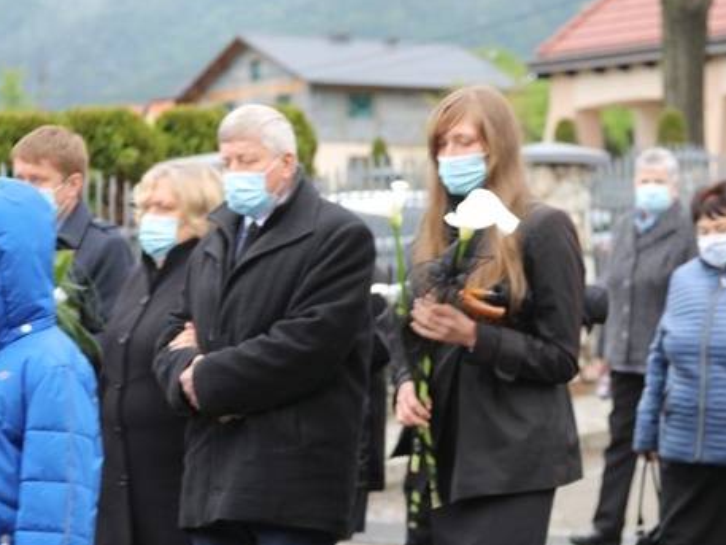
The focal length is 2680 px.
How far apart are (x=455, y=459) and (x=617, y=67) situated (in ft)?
137

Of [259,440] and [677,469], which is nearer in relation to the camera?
[259,440]

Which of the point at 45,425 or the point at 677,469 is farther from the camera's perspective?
the point at 677,469

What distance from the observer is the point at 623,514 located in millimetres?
13724

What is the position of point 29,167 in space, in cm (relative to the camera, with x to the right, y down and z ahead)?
(-124, -39, 999)

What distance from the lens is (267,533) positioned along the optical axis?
799cm

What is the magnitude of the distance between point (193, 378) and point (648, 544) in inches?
113

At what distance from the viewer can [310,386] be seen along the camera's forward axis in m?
8.03

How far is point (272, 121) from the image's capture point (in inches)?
332

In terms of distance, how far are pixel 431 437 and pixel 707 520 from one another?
2063 mm

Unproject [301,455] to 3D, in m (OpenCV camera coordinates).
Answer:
(-0.19, 0.55, 8.01)

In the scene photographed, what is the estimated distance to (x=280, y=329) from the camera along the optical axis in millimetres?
7953

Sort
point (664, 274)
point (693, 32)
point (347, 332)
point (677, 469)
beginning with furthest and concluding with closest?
point (693, 32)
point (664, 274)
point (677, 469)
point (347, 332)

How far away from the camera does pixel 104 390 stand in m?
8.95

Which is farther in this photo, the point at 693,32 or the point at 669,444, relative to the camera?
the point at 693,32

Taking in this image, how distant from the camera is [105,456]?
879 centimetres

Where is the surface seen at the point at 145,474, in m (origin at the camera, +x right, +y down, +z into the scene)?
(-0.70, 0.65, 8.67)

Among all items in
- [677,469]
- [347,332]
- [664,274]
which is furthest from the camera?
[664,274]

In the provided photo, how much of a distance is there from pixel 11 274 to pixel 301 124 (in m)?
15.1

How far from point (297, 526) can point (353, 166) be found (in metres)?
12.9

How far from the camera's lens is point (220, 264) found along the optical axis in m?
8.31

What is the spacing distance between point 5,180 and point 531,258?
6.82ft

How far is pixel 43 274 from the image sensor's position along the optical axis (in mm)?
6906
